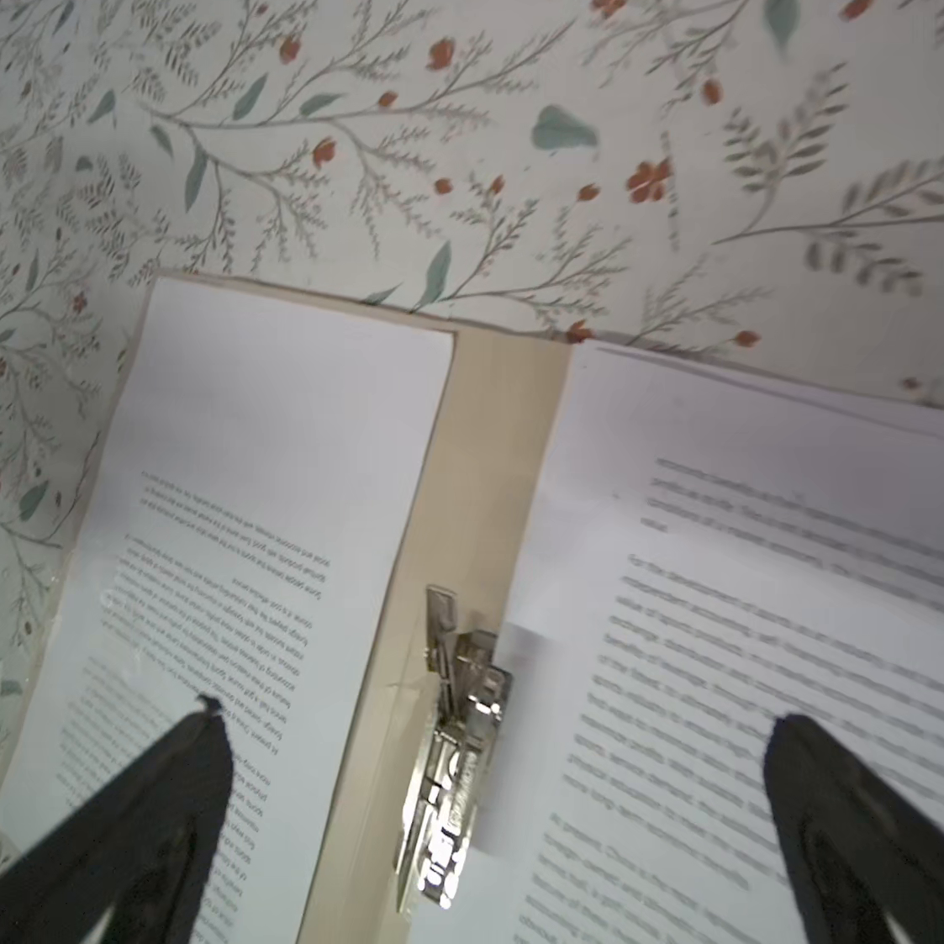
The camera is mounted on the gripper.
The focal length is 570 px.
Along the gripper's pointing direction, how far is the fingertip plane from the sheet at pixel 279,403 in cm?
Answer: 18.9
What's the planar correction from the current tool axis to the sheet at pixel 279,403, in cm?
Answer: 10.5 left; 2.6 down
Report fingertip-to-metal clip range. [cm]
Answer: 11.4
